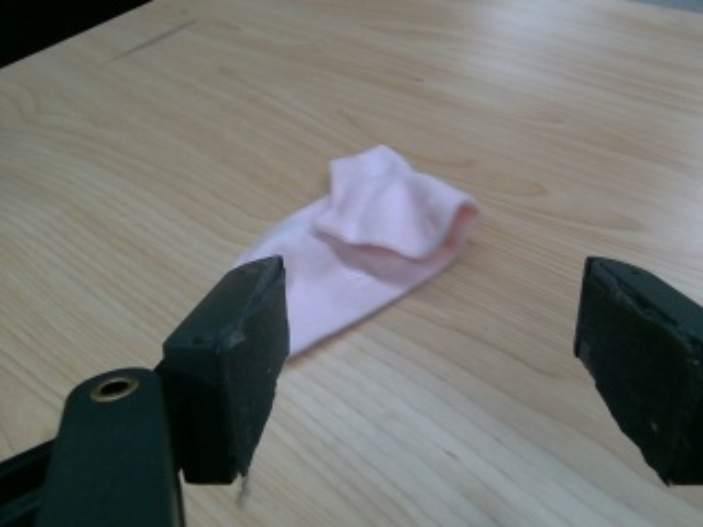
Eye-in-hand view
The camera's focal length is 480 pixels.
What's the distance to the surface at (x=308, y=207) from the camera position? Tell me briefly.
Seen from the camera, the surface at (x=308, y=207) lies at a depth of 9.9 inches.
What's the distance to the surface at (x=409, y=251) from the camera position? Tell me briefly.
Seen from the camera, the surface at (x=409, y=251) lies at a depth of 8.3 inches.
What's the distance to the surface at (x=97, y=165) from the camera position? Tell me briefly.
Seen from the camera, the surface at (x=97, y=165) lies at a depth of 11.9 inches.
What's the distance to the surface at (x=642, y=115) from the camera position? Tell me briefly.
Seen from the camera, the surface at (x=642, y=115) lies at a depth of 10.6 inches.
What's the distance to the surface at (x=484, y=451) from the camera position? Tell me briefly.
Seen from the camera, the surface at (x=484, y=451) lies at a depth of 6.4 inches.
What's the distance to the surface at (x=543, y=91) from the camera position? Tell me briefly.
Seen from the camera, the surface at (x=543, y=91) lies at a depth of 11.7 inches.
